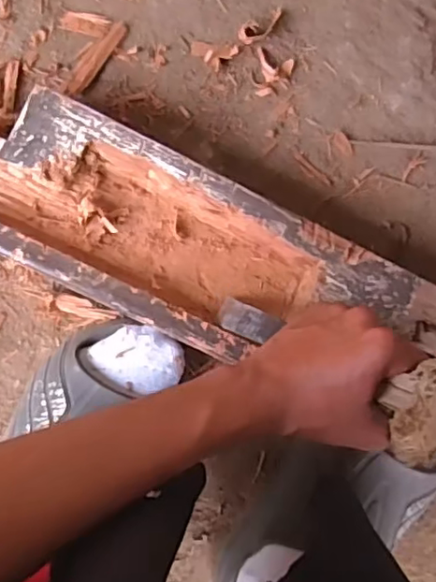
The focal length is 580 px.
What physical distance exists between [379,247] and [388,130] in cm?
11.1

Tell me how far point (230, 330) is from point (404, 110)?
27.0 centimetres

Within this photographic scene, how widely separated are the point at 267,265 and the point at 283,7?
0.796 ft

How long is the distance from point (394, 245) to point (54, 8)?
14.86 inches

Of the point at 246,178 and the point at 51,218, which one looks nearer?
the point at 51,218

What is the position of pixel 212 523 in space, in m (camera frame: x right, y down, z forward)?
(-0.005, 0.214, 0.567)

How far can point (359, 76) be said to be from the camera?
528 mm

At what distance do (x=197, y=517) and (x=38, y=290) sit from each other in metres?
0.258

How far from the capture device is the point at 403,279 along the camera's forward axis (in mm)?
500

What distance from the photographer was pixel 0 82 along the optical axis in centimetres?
49.7

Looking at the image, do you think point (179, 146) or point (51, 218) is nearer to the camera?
point (51, 218)

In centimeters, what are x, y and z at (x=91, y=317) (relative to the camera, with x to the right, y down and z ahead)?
(-11.3, 2.3, 52.9)

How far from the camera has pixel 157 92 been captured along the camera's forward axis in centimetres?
51.3

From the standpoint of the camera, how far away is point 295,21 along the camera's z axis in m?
0.523

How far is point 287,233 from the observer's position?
0.484 metres

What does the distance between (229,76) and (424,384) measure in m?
0.321

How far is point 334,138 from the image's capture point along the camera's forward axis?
1.740 feet

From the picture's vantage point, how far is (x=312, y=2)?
522mm

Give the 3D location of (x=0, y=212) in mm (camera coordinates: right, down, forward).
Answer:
(-173, -63, 464)

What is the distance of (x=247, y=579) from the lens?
0.525 metres

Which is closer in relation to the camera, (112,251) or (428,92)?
(112,251)
